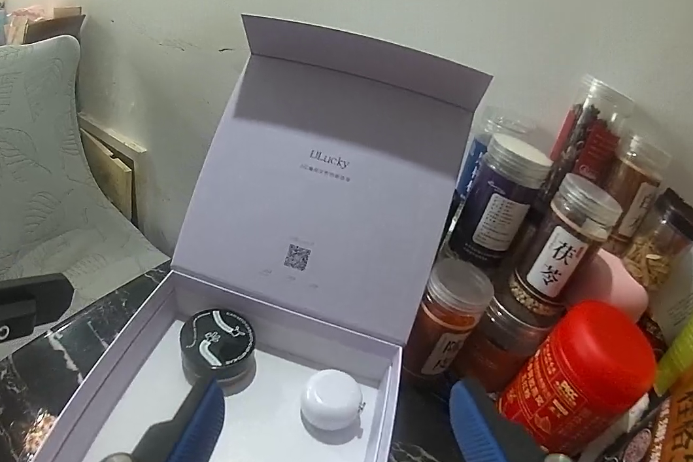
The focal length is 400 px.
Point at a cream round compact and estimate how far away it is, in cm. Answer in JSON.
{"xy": [331, 404], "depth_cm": 30.5}
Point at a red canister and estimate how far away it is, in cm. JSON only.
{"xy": [592, 368], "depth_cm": 24.7}
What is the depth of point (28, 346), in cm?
30.2
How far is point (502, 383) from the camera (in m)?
0.362
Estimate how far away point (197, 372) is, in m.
0.314
